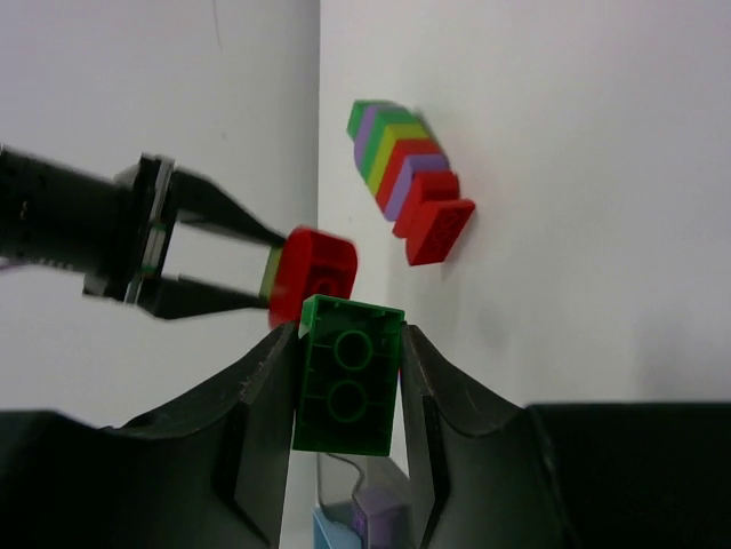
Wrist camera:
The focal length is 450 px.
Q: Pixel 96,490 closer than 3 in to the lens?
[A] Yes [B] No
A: A
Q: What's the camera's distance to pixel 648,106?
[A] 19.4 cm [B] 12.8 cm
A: A
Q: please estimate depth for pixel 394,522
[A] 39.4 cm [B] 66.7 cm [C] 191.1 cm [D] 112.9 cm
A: A
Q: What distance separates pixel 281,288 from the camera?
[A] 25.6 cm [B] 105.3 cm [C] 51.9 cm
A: A
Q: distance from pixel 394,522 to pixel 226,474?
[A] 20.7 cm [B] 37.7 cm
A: B
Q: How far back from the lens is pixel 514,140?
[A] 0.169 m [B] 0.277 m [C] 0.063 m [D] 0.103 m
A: B
